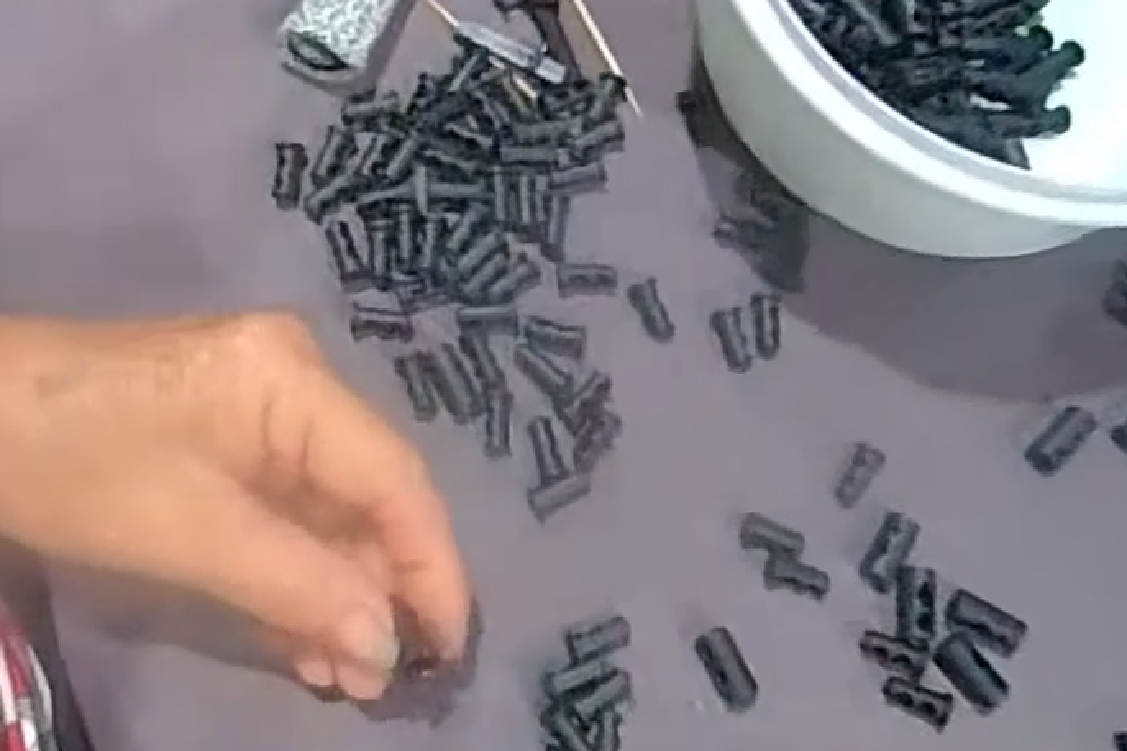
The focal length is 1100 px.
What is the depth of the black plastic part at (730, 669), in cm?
27.8
